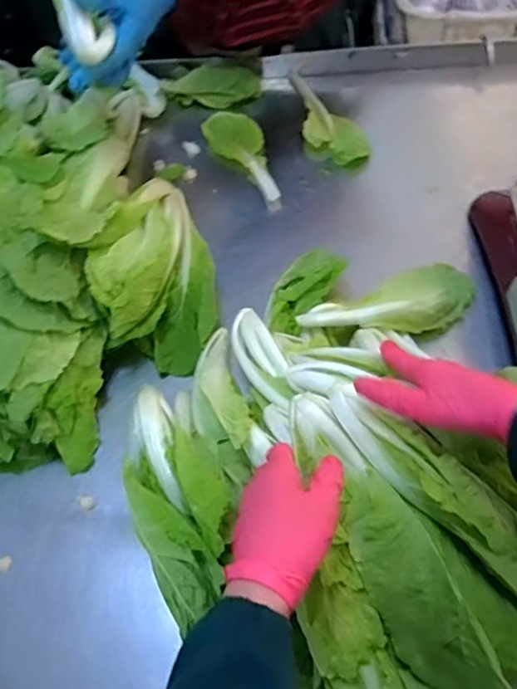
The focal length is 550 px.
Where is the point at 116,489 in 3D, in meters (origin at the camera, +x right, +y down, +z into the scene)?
(-0.149, 0.153, 0.583)

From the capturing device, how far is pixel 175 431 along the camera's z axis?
1.879 feet

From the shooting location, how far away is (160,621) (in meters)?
0.497

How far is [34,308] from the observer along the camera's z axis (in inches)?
22.46

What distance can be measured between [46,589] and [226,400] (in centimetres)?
24.9

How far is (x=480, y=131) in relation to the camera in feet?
2.768

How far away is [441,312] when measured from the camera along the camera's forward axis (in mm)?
635

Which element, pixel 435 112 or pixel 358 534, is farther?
pixel 435 112

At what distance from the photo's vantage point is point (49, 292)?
57.6 cm

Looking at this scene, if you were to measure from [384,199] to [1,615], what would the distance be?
0.665 meters

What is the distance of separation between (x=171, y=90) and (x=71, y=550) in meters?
0.703

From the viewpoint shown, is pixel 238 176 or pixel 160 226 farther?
pixel 238 176

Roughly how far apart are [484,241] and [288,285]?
254 millimetres

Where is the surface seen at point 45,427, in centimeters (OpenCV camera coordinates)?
(-22.2, 8.7, 57.5)

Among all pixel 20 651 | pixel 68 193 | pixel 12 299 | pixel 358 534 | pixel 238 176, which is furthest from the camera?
pixel 238 176

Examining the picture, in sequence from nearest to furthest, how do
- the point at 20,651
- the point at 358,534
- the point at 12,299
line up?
1. the point at 358,534
2. the point at 20,651
3. the point at 12,299

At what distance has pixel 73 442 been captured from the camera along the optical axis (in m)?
0.590

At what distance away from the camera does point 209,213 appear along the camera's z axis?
0.796m

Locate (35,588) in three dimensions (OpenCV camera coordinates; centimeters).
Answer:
(-21.5, 23.6, 53.2)

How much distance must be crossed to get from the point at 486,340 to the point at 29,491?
53.6 cm

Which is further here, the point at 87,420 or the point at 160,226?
the point at 160,226

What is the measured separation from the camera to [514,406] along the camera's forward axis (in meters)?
0.404

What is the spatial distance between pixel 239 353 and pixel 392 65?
59.1cm
